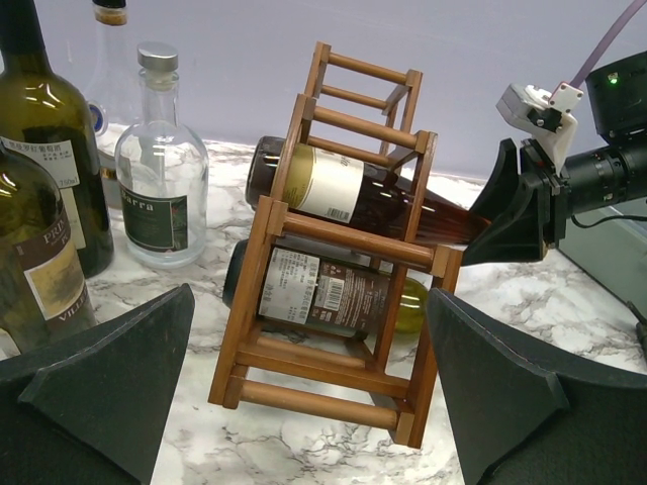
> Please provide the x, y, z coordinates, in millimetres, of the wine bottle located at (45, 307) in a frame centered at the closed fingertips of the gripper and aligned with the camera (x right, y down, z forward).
(-207, 27, 150)
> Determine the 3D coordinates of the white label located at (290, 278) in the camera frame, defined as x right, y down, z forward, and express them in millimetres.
(-34, 29, 366)
